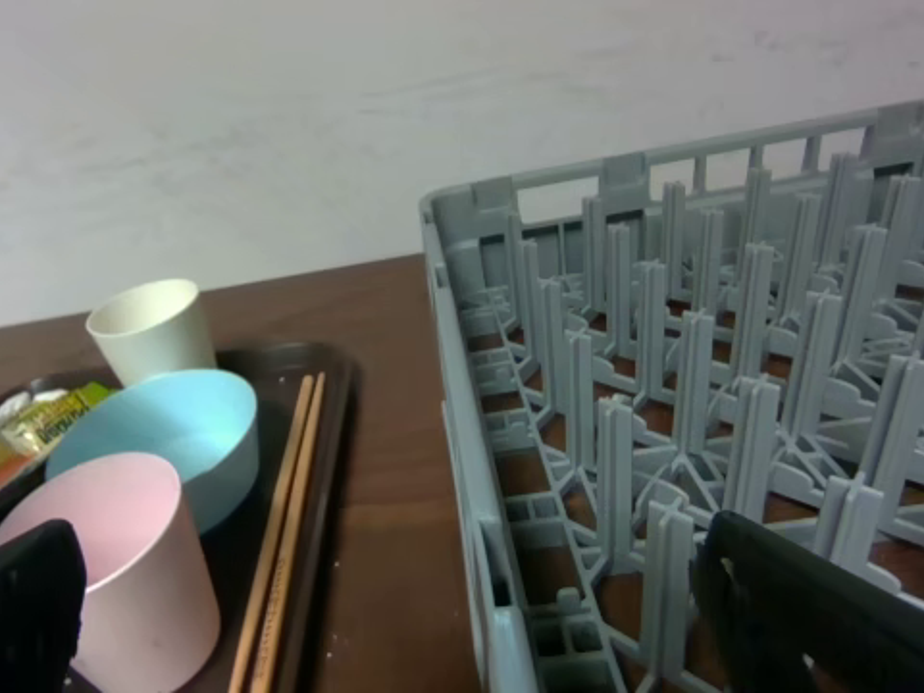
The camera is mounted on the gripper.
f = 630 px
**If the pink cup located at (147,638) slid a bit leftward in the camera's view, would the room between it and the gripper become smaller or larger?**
larger

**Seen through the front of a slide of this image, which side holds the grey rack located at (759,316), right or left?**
right

